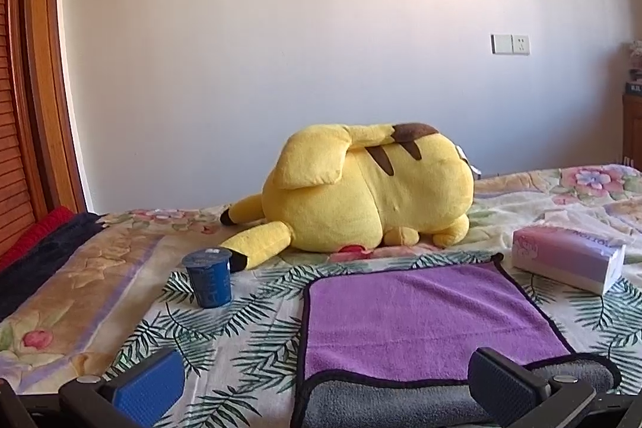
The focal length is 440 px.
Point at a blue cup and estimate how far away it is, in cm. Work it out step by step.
Pixel: (207, 279)
Edge pixels: (207, 248), (207, 308)
Apparent size = 308 - 248 = 60 px
Actual size: about 7.9 cm
Distance = focal length * actual size / apparent size = 440 * 7.9 / 60 = 57.9 cm
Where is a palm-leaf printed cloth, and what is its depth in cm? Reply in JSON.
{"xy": [230, 349], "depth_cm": 46.8}
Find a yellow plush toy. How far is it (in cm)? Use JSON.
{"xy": [372, 200], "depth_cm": 74.1}
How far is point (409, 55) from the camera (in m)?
1.575
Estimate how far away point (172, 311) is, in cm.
54.9
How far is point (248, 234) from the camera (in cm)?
69.6
